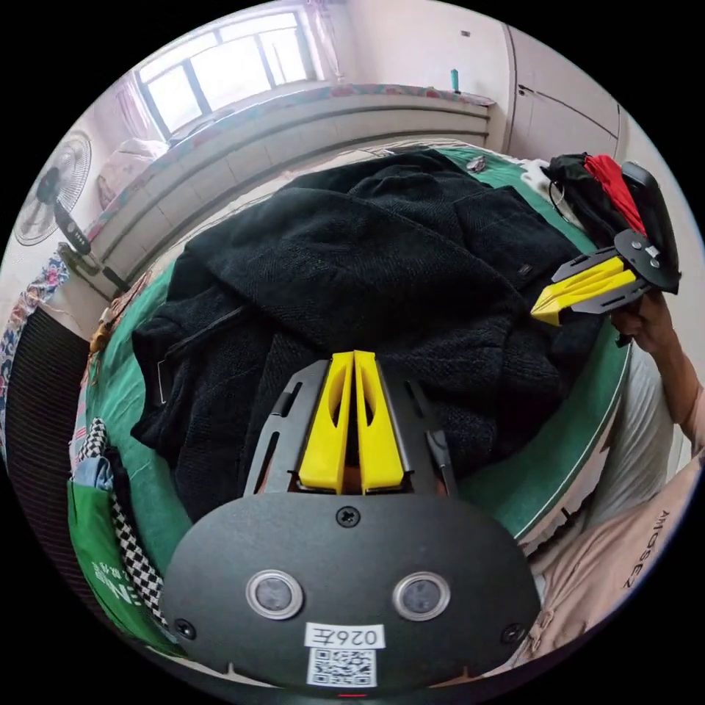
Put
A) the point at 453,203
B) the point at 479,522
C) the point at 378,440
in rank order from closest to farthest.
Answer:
the point at 479,522, the point at 378,440, the point at 453,203

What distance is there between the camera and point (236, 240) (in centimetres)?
27.7

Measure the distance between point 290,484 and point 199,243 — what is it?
44.1 cm

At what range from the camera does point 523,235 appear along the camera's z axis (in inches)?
8.47

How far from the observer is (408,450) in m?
0.071

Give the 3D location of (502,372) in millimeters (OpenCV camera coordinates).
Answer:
(115, 10, 139)

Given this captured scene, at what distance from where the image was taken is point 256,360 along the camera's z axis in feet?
0.679

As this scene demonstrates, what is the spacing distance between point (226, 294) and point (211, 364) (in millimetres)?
116

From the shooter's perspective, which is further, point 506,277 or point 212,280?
point 212,280

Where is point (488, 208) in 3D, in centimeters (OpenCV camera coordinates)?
(22.1, -25.3, 24.6)

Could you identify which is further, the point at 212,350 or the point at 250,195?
the point at 250,195

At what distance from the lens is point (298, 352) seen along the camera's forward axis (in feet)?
0.667

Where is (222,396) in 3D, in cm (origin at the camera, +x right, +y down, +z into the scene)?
(-14.2, 3.9, 19.3)

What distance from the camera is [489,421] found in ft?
0.424

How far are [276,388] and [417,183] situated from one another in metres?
0.388

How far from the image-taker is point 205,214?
32.23 inches

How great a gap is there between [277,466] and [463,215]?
365mm

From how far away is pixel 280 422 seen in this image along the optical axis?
8.0 cm

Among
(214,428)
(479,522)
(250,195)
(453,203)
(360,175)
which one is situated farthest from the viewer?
(250,195)

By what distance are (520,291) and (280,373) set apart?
29.3 centimetres

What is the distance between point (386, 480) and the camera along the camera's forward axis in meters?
0.062

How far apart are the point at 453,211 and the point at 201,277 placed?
429 millimetres
